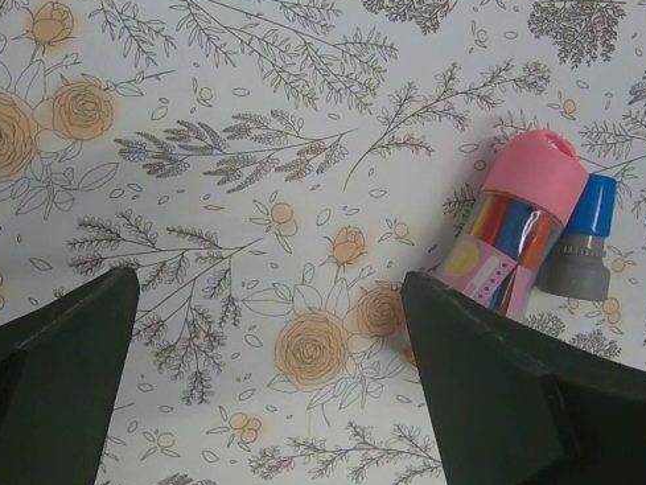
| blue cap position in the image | x=580, y=234 |
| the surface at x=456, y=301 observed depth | 12 cm |
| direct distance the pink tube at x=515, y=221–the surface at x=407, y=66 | 9 cm |
